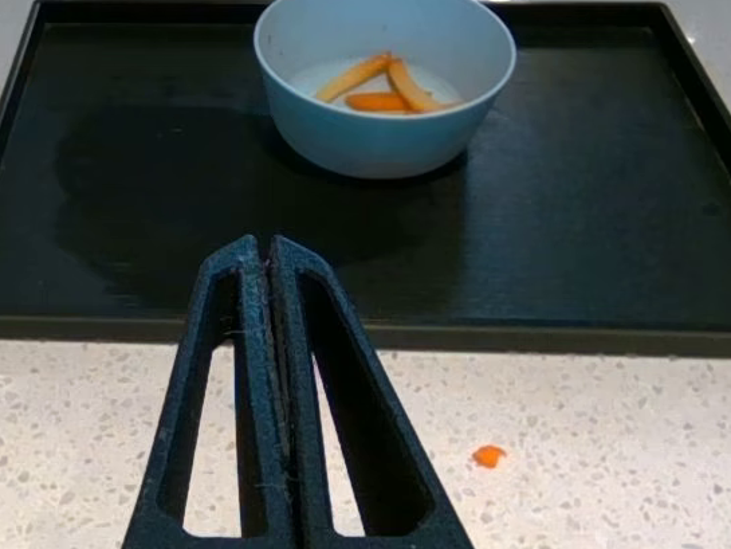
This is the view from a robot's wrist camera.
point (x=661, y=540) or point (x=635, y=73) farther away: Point (x=635, y=73)
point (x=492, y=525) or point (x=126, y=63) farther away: Point (x=126, y=63)
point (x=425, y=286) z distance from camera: 387 millimetres
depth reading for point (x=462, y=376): 365 millimetres
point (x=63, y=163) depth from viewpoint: 414 millimetres
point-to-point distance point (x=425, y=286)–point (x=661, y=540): 132 millimetres
